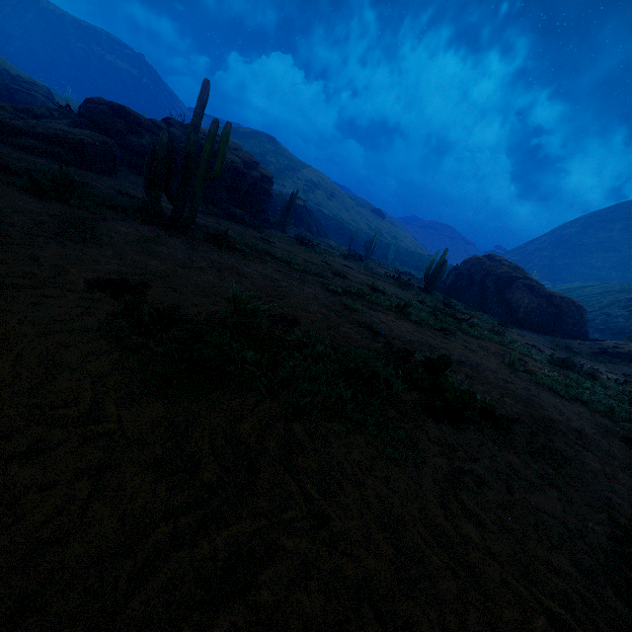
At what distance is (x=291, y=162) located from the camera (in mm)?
77938

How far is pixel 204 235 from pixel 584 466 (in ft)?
32.4

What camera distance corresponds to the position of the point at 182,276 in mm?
5023

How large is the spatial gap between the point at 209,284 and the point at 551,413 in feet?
20.5

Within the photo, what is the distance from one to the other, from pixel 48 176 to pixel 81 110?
13679 millimetres

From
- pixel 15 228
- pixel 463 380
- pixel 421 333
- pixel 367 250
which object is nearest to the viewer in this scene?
pixel 15 228

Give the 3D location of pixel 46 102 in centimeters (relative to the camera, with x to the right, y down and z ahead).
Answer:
(-2802, -2226, 3291)

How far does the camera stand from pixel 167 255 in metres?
5.93

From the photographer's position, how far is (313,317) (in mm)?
5586

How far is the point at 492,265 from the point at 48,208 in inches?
1136

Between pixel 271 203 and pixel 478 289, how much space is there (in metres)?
23.8

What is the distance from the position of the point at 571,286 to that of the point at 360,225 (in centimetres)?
4467

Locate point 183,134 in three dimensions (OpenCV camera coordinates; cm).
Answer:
(-877, -1197, 2088)

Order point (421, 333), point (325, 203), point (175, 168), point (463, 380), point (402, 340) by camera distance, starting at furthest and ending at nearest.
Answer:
1. point (325, 203)
2. point (175, 168)
3. point (421, 333)
4. point (402, 340)
5. point (463, 380)

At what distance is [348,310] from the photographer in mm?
7141

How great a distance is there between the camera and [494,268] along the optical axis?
1040 inches

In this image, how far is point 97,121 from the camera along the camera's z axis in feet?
58.1

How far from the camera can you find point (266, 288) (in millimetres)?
6227

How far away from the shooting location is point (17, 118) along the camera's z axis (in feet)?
57.4

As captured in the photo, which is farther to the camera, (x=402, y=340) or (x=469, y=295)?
(x=469, y=295)

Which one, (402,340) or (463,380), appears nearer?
(463,380)

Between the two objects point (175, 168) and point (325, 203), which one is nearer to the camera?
point (175, 168)

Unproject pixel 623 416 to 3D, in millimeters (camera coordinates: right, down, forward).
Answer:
(7042, 2295, 7234)
